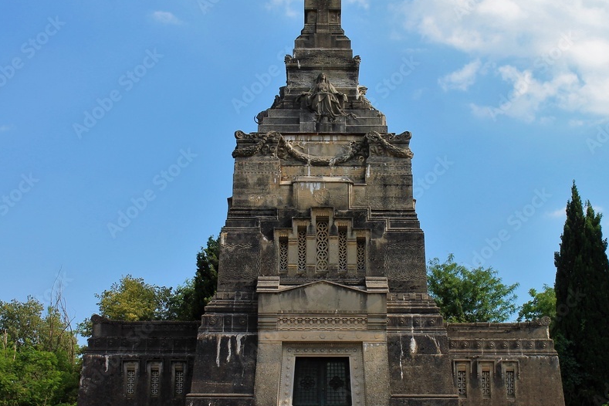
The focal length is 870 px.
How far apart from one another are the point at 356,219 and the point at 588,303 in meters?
15.3

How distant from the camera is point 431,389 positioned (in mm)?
24615

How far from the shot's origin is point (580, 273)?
125 ft

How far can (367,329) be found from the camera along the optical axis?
25.4 m

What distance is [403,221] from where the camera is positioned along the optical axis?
2792 cm

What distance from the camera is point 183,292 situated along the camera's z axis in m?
47.8

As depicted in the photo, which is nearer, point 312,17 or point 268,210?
point 268,210

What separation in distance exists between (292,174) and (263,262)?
3618mm

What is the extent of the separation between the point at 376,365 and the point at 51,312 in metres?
33.3

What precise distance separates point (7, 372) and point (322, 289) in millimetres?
14516

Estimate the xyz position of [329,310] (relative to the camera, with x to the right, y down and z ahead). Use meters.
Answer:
(0.72, 3.16, 25.49)

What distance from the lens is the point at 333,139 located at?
97.3 ft

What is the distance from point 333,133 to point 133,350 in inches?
384

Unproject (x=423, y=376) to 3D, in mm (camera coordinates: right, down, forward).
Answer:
(3410, 4971, 24830)

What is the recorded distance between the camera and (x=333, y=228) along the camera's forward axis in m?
27.1

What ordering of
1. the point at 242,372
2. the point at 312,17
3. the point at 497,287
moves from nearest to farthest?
the point at 242,372
the point at 312,17
the point at 497,287

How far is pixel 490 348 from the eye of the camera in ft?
91.9

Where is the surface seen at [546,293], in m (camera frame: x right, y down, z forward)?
(13.47, 5.04, 48.05)

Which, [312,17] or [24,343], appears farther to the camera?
[24,343]

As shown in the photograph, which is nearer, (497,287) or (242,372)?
(242,372)

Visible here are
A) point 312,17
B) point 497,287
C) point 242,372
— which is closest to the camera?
point 242,372

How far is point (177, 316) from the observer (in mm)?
46352

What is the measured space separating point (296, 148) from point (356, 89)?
11.7ft
